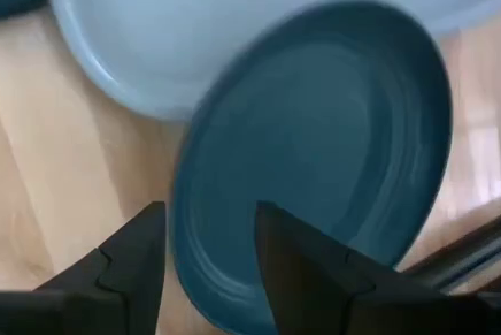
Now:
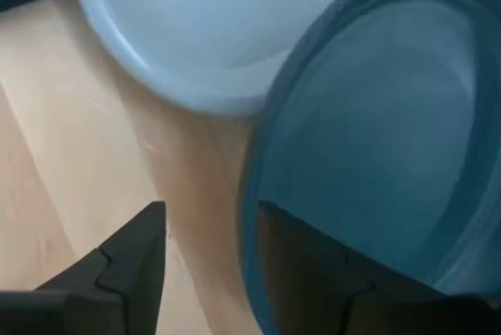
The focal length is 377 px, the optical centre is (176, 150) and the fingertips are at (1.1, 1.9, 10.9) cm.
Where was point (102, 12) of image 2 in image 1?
[77, 32]
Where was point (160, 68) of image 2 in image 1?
[120, 80]
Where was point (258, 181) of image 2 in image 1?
[190, 175]
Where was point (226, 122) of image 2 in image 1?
[172, 125]
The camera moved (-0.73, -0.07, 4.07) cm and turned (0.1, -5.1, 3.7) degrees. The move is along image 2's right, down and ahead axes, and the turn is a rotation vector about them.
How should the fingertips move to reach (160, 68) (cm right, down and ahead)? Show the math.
Match in image 1: (120, 80)
Lens distortion: small
With the camera's turn undone = (120, 80) rotated by (-0.1, 5.1, -3.7) degrees = (150, 84)
Shift in y = 84 - 68 = 16 px
Pixels from centre = 84 - 150 = -66 px
Depth = (focal length · move down - pixels from centre · move ahead) / shift = (377 · (-0.07) - (-66) · 4.07) / 16 = (-26.39 - (-268.62)) / 16 = 242.23 / 16 = 15.1 cm
Right of the camera = (x - centre x) · depth / focal length = (160 - 176) · 15.1 / 377 = -0.6 cm
Down from the camera = (y - centre y) · depth / focal length = (68 - 150) · 15.1 / 377 = -3.3 cm
From the fingertips = (right, down, depth) - fingertips = (-0.6, -3.3, 15.1) - (1.1, 1.9, 10.9) = (-1.7, -5.2, 4.2) cm
Between the fingers? no
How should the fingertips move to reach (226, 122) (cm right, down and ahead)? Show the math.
Match in image 1: (172, 125)
Lens distortion: small
With the camera's turn undone = (172, 125) rotated by (-0.1, 5.1, -3.7) degrees = (204, 125)
Shift in x = 204 - 226 = -22 px
Pixels from centre = 204 - 176 = 28 px
Depth = (focal length · move right - pixels from centre · move ahead) / shift = (377 · (-0.73) - 28 · 4.07) / (-22) = (-275.21 - 113.96) / (-22) = -389.17 / (-22) = 17.7 cm
Right of the camera = (x - centre x) · depth / focal length = (226 - 176) · 17.7 / 377 = 2.3 cm
Down from the camera = (y - centre y) · depth / focal length = (122 - 150) · 17.7 / 377 = -1.3 cm
From the fingertips = (right, down, depth) - fingertips = (2.3, -1.3, 17.7) - (1.1, 1.9, 10.9) = (1.2, -3.2, 6.8) cm
Between the fingers? no
